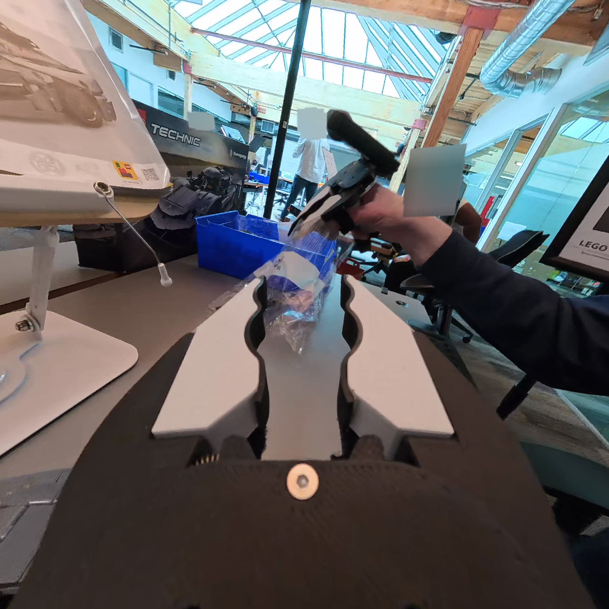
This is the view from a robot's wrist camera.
Query: What's the camera depth reading for the point at <507, 317> (inches)? Answer in JSON.
Result: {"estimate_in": 14.8}
Query: depth of the point at <435, 63>
(in inches) Answer in JSON.
Result: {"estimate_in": 170.1}
Query: Estimate how far the point at <565, 153> lies from the point at <41, 291> in the physical scene. (in inches) Answer in JSON.
Result: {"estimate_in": 168.0}
Query: which is deeper the point at <330, 471> or the point at <304, 217>
Answer in JSON.
Result: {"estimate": "point at <304, 217>"}
